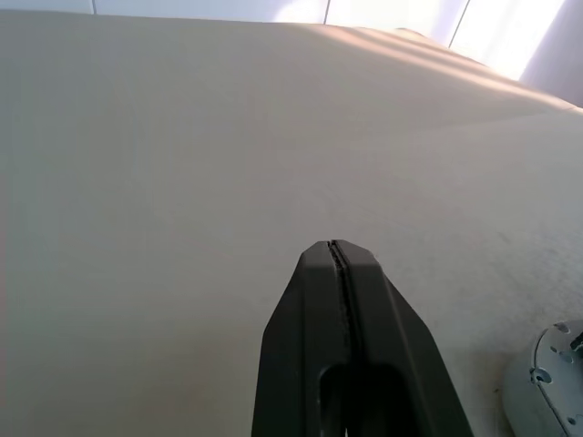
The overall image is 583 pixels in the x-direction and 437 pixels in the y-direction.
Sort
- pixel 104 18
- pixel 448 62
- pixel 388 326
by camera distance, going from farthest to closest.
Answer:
pixel 448 62
pixel 104 18
pixel 388 326

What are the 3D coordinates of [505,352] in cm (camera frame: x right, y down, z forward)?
(12.0, 7.4, 20.1)

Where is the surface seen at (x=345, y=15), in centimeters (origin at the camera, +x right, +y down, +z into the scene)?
(10.4, -40.4, 69.6)

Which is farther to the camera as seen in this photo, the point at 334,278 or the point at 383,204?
the point at 383,204

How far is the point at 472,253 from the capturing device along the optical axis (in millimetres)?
259

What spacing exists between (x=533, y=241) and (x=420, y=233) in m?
0.101

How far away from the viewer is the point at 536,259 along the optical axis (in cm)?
26.9

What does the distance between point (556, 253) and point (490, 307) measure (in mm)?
103

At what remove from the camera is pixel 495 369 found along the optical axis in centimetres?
19.2

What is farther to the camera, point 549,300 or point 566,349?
point 549,300

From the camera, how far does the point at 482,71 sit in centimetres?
67.9

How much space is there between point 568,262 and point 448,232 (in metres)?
0.097

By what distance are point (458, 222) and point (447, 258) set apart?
0.047 m

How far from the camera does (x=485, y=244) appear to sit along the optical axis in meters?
0.270

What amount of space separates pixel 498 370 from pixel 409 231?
10.6 centimetres

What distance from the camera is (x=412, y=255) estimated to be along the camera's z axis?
0.245 metres

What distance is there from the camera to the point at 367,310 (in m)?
0.065

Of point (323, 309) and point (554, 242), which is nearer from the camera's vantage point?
point (323, 309)

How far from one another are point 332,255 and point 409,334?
26 millimetres

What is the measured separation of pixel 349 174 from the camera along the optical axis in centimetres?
30.6

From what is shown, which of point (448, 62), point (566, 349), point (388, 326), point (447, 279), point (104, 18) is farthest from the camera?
point (448, 62)

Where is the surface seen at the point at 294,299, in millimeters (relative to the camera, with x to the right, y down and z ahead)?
(0, 15, 70)

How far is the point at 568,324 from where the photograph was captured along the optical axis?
0.184 meters
